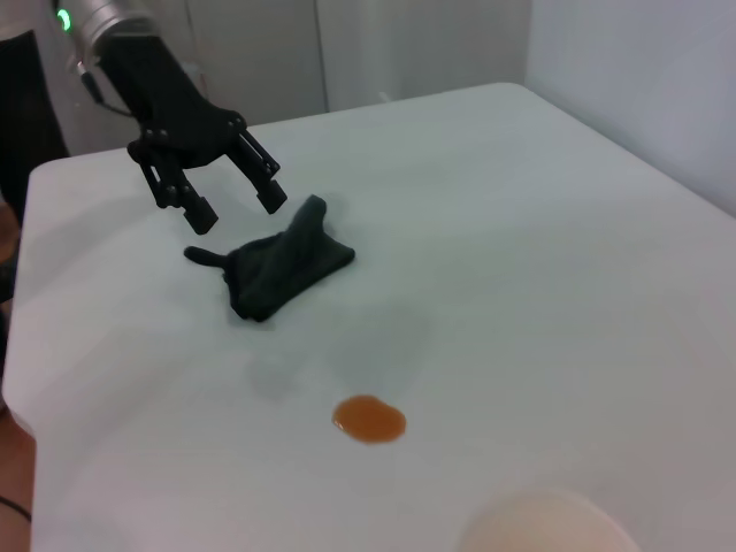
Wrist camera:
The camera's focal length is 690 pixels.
Query: Checking: how far is the spot at pixel (281, 101) from my camera right now, in inches?
Result: 76.3
Query: Is the spot at pixel (432, 130) or the spot at pixel (136, 323) the nearer one?
Result: spot at pixel (136, 323)
Query: From the camera's point of view, which is nearer: the spot at pixel (480, 251) or the spot at pixel (373, 373)?
Result: spot at pixel (373, 373)
